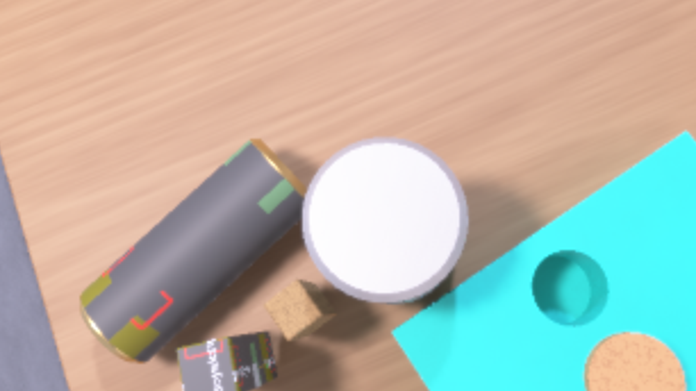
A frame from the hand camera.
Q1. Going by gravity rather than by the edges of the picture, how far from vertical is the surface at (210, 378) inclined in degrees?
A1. ~90 degrees

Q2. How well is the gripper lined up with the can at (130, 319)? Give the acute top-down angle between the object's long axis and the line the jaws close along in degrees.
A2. ~42 degrees

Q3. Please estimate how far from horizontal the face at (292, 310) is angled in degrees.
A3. ~0 degrees

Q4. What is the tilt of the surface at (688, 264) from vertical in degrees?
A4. ~90 degrees

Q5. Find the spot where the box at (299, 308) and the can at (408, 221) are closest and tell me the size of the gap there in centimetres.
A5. ~1.4 cm

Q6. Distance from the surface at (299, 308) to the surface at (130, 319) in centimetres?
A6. ~9.2 cm

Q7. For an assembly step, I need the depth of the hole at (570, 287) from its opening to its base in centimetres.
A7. ~4.0 cm

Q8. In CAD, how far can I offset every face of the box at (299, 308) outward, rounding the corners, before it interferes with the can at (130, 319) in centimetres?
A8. ~2.7 cm

